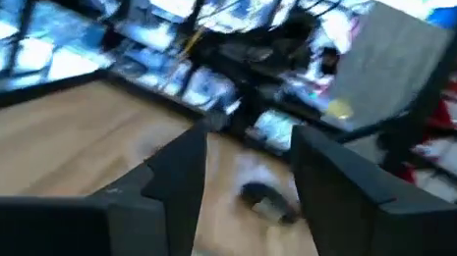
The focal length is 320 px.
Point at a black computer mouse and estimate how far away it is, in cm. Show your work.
Position in the image: (262, 198)
Edge pixels: (242, 186), (296, 220)
Apparent size = √((296 - 242)² + (220 - 186)²) = 64 px
Real size ≈ 9.8 cm
Distance = focal length × real size / apparent size = 320 × 9.8 / 64 = 49.0 cm
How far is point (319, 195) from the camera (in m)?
0.082
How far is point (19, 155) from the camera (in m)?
0.371
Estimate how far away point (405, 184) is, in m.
0.063
